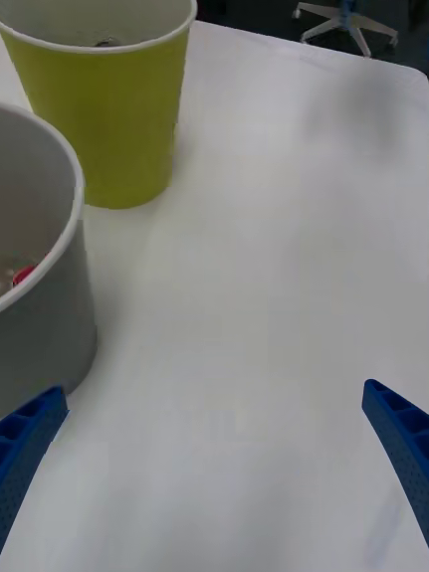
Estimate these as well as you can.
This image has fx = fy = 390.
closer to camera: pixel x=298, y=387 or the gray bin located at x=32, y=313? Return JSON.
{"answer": "gray bin located at x=32, y=313"}
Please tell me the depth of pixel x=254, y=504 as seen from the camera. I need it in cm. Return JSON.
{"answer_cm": 36.4}
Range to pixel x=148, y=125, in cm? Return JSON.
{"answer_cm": 44.2}
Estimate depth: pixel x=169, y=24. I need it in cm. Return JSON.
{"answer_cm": 45.7}
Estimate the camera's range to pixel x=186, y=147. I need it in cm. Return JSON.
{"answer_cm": 61.1}
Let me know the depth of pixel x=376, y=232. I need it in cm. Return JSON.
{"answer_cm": 55.3}
